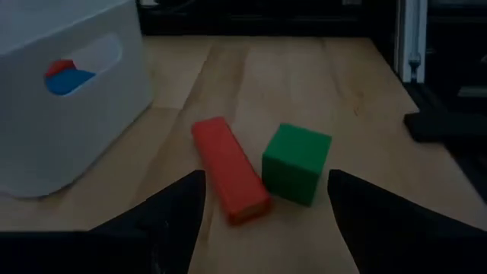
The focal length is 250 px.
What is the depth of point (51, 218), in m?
0.137
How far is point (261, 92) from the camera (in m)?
0.225
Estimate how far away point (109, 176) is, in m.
0.158
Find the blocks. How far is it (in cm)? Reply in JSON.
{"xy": [297, 164], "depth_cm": 12.4}
